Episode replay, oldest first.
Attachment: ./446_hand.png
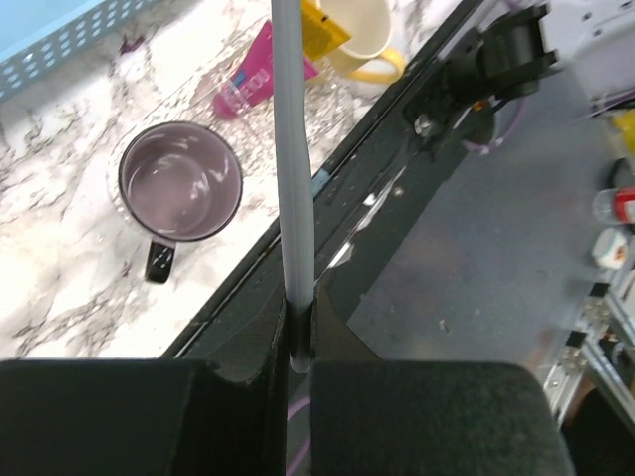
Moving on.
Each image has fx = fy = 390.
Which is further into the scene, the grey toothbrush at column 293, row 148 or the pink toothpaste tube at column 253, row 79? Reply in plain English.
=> Of the grey toothbrush at column 293, row 148 and the pink toothpaste tube at column 253, row 79, the more distant from the viewpoint is the pink toothpaste tube.
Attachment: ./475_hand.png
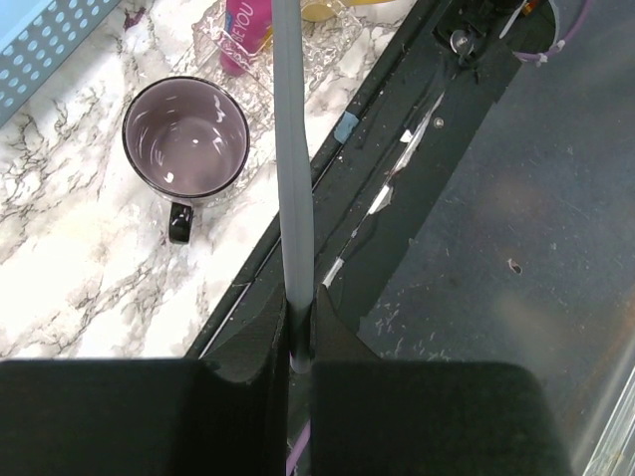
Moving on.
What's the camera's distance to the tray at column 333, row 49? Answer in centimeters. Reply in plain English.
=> The image puts the tray at column 333, row 49 at a depth of 41.1cm.
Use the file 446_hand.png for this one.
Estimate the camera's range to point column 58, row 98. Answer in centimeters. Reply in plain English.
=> Point column 58, row 98 has a depth from the camera of 32.8cm.
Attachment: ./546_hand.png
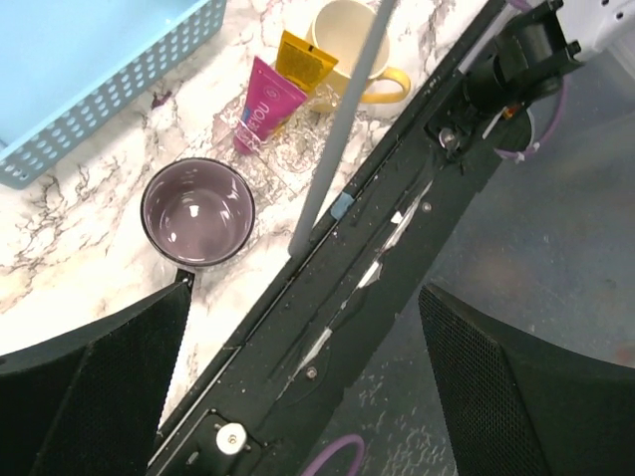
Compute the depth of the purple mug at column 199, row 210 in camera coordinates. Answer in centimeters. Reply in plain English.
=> From the viewpoint of this photo, the purple mug at column 199, row 210 is 39.1cm away.
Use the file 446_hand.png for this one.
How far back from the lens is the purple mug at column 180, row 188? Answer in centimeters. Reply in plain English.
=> Seen from the camera, the purple mug at column 180, row 188 lies at a depth of 36.2cm.
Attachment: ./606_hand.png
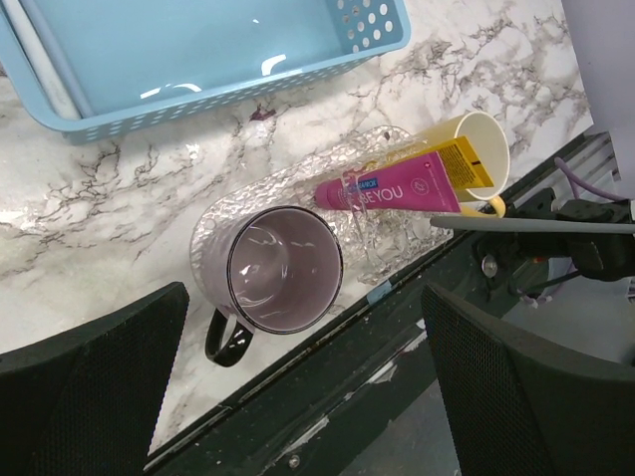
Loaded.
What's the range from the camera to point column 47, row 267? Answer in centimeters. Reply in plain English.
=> The camera sees point column 47, row 267 at a depth of 27.6cm.
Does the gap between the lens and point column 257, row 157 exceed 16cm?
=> Yes.
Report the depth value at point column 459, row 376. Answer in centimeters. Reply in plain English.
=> From the lens, point column 459, row 376 is about 11.0cm away.
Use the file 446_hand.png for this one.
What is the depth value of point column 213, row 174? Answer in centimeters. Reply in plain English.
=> From the look of it, point column 213, row 174 is 34.7cm from the camera.
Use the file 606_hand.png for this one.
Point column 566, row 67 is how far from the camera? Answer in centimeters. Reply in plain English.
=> The image puts point column 566, row 67 at a depth of 62.8cm.
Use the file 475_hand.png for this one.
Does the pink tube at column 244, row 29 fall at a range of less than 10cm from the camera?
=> No.
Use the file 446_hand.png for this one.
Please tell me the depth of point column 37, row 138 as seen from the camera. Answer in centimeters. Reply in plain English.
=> Along the camera's viewing axis, point column 37, row 138 is 32.0cm out.
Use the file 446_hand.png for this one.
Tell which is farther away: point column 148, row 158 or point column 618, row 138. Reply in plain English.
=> When point column 148, row 158 and point column 618, row 138 are compared by camera distance, the farther is point column 618, row 138.
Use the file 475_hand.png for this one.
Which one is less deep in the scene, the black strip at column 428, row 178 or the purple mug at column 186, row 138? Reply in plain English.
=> Looking at the black strip at column 428, row 178 and the purple mug at column 186, row 138, what sits nearer the lens is the purple mug.
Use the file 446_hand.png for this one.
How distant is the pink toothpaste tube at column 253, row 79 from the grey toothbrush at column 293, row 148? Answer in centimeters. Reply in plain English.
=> The distance of the grey toothbrush at column 293, row 148 from the pink toothpaste tube at column 253, row 79 is about 23.0cm.
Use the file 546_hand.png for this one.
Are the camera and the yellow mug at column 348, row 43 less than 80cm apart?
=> Yes.
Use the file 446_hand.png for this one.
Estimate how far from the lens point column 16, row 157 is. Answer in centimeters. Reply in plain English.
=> Point column 16, row 157 has a depth from the camera of 31.4cm.
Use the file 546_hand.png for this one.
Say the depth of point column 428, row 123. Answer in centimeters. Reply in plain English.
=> Seen from the camera, point column 428, row 123 lies at a depth of 49.9cm.
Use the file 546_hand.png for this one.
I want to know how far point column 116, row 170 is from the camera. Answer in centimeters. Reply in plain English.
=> Relative to the camera, point column 116, row 170 sits at a depth of 38.4cm.
